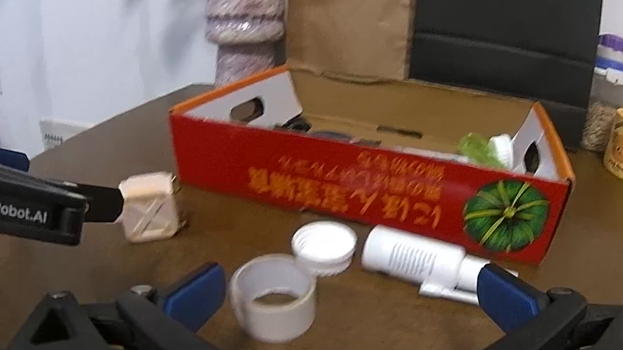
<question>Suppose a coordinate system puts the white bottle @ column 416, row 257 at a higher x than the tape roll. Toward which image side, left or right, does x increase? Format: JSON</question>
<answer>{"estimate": "right"}</answer>
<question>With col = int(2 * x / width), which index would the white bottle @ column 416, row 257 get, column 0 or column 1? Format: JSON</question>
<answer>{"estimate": "column 1"}</answer>
